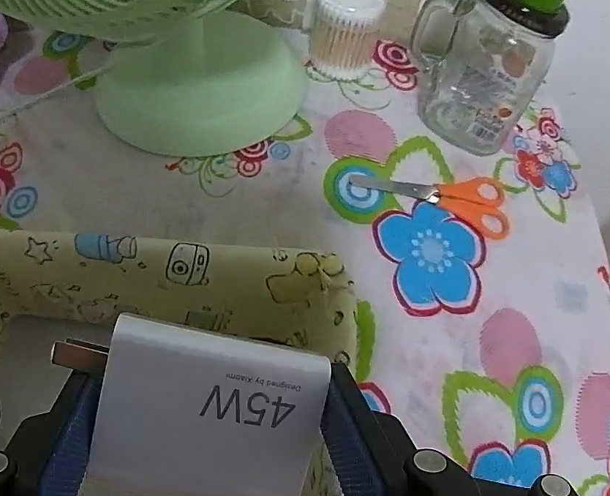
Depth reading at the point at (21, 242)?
From the lens, the point at (21, 242) is about 6.5 in away.
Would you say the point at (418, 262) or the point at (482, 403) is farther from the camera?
Between the point at (482, 403) and the point at (418, 262), the one that lies farther from the camera is the point at (418, 262).
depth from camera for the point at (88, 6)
The photo places the point at (88, 6) at a depth of 6.7 in.
